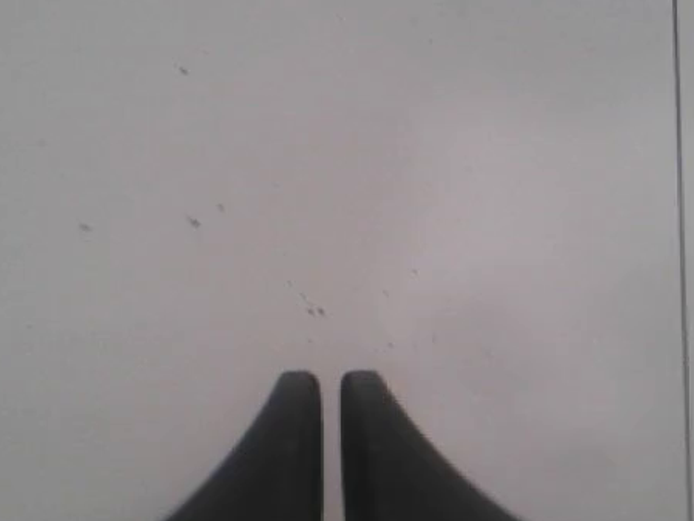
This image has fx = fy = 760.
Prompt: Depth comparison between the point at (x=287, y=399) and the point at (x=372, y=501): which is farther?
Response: point at (x=287, y=399)

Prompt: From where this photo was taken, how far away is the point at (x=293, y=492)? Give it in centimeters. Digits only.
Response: 8.0

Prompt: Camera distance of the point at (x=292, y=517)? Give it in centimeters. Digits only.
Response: 7.5

